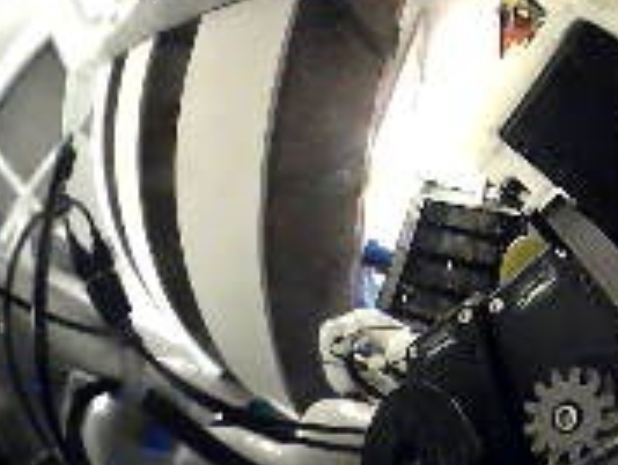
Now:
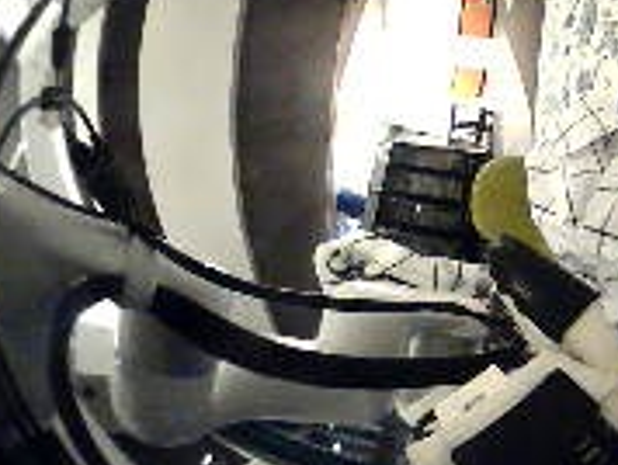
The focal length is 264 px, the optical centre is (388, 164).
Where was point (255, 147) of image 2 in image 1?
[283, 197]
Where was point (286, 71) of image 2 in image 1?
[321, 124]
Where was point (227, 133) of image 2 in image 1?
[256, 181]
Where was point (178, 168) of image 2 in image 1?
[206, 207]
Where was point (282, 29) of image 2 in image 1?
[320, 83]
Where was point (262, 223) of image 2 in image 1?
[282, 273]
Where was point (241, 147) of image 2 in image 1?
[269, 196]
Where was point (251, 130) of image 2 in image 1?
[281, 180]
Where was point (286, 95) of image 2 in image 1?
[319, 148]
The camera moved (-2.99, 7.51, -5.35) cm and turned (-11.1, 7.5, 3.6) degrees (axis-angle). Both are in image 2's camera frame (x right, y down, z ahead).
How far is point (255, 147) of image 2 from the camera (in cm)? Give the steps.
In image 1: (283, 197)
Lens distortion: too large to triangulate
Depth ≈ 190.9 cm
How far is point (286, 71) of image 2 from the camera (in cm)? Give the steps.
In image 1: (321, 124)
Lens distortion: too large to triangulate
Depth ≈ 208.0 cm
